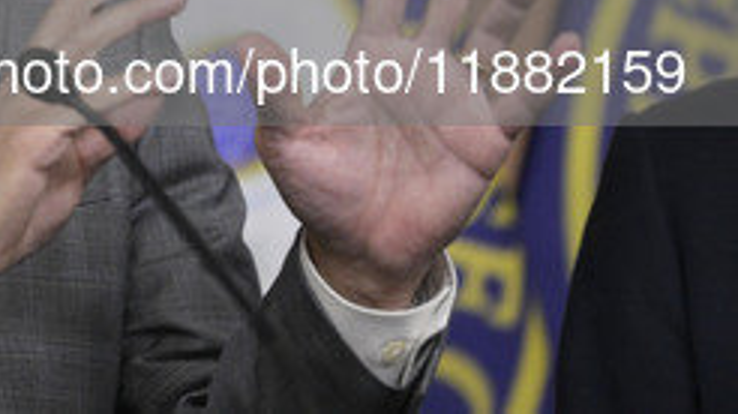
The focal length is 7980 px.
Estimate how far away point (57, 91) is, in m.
3.195
